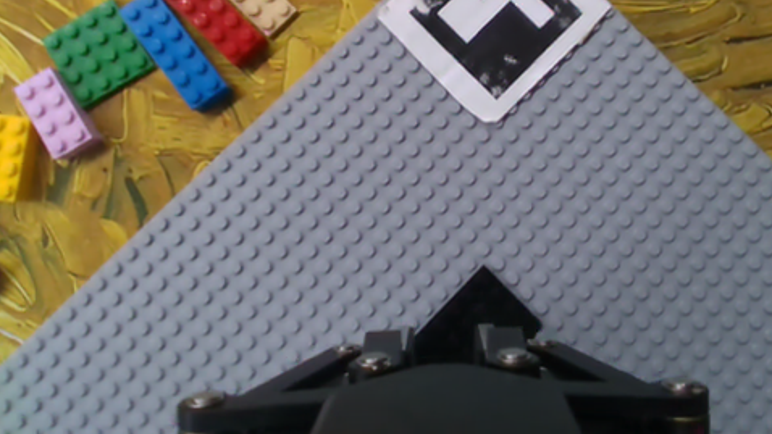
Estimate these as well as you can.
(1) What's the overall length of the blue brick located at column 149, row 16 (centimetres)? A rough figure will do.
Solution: 5 cm
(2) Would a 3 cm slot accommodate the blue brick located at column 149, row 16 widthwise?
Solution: yes
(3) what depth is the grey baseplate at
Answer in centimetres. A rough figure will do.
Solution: 29 cm
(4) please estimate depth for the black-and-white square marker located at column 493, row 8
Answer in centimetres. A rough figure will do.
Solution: 30 cm
